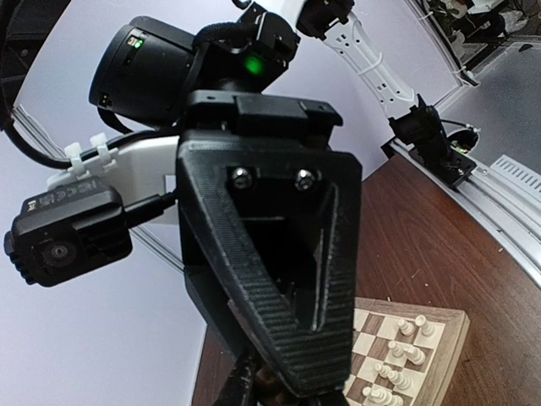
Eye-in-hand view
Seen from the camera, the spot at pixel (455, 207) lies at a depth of 16 inches.
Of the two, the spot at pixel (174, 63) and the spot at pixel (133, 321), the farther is the spot at pixel (133, 321).
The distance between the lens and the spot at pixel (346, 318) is 3 inches.
